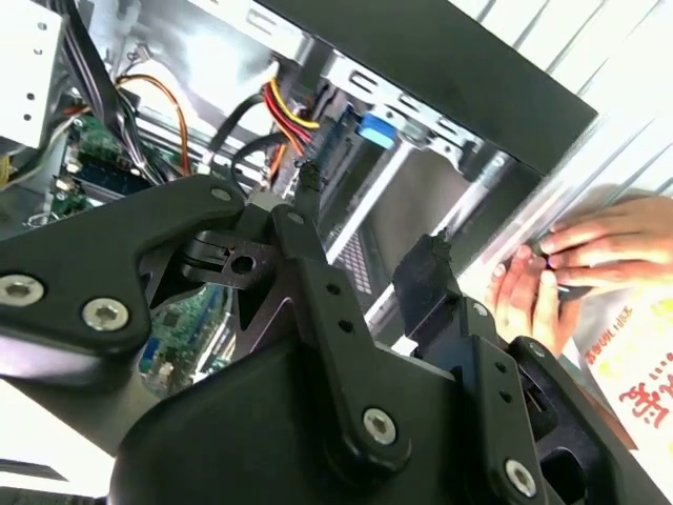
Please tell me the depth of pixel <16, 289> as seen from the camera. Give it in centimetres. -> 6.0
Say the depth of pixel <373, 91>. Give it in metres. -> 0.179
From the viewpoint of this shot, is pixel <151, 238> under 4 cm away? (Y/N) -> N
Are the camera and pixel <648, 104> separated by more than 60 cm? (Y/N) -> N
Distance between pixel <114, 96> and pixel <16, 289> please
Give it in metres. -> 0.194
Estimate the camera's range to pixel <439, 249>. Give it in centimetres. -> 14.2
